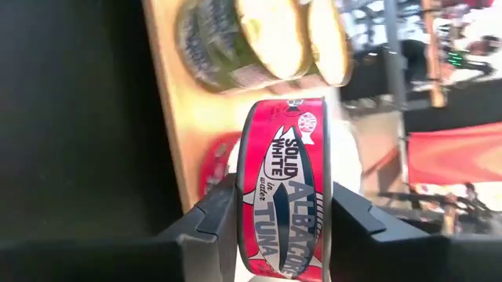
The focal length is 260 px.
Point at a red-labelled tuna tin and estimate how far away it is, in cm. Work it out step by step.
Pixel: (283, 167)
Endpoints: (238, 189), (331, 189)
Size in pixels = 331 - 238 = 93 px
True size: about 3.1 cm
Distance = focal length * true size / size in pixels = 260 * 3.1 / 93 = 8.7 cm
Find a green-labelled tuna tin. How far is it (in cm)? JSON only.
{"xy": [234, 30], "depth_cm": 14.8}
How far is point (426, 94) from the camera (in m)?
2.560
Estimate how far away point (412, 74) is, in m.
2.618
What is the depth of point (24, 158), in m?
0.151
